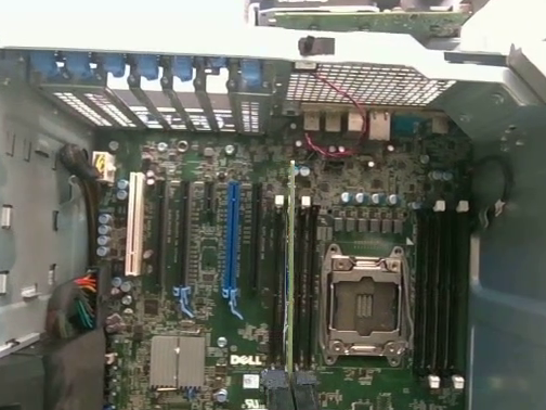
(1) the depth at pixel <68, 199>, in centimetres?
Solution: about 32.4 centimetres
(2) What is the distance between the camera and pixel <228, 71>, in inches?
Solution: about 10.4 inches
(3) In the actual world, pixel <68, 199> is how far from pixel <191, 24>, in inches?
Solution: about 6.9 inches
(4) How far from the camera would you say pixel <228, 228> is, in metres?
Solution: about 0.358 metres
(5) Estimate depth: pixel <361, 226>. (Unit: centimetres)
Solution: about 36.5 centimetres
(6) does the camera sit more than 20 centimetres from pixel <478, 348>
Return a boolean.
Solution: true
